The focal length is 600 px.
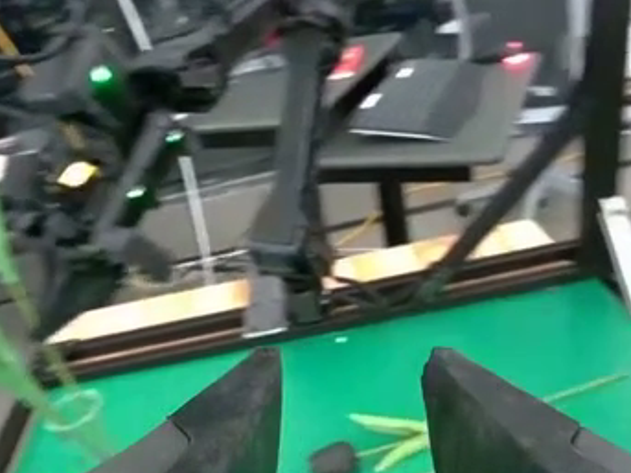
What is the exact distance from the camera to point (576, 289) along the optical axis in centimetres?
72.8

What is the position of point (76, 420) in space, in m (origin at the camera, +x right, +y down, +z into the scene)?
(-0.200, 0.153, 0.481)

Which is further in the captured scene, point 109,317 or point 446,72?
point 446,72

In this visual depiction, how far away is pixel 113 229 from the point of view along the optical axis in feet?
1.389

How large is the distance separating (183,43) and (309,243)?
0.266 m

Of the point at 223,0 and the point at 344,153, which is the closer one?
the point at 223,0

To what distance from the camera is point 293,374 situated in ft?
2.233

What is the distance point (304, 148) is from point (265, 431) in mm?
577

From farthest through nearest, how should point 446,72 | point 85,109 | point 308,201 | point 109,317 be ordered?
point 446,72, point 109,317, point 308,201, point 85,109

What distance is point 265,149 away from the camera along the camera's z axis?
3.606 feet

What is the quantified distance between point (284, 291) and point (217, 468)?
2.252 feet

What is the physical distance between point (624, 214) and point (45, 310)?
24.88 inches

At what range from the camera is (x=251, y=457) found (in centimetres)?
7.2

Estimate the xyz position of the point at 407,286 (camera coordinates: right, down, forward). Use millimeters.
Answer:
(116, 64, 762)

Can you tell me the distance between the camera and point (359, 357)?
0.687m

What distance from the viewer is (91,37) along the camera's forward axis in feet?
1.444

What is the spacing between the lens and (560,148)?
26.27 inches

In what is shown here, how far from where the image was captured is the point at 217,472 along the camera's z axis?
0.061 m

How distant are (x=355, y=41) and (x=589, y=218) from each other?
83.1 cm

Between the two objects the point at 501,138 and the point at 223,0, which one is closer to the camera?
the point at 223,0

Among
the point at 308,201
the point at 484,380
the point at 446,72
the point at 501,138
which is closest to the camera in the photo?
the point at 484,380

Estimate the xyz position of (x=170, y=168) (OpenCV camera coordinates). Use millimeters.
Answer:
(-119, -55, 484)
